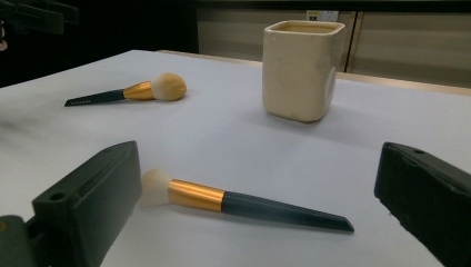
Query: Copying the photo's arrangement of the cup and the golden ferrule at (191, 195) onto a shelf, which side would the golden ferrule occupy, left or right?
[a] left
[b] right
Result: [a] left
Query: Would recording the width of the golden ferrule in place of the width of the cup underestimate or overestimate the true width of the cup?
[a] underestimate
[b] overestimate
Result: [a] underestimate
Query: Which would be harder to squeeze onto a nearly full shelf, the golden ferrule or the cup?
[a] the golden ferrule
[b] the cup
Result: [b] the cup
Query: Is it wrong to say the golden ferrule isn't to the right of the cup?
[a] yes
[b] no
Result: [b] no
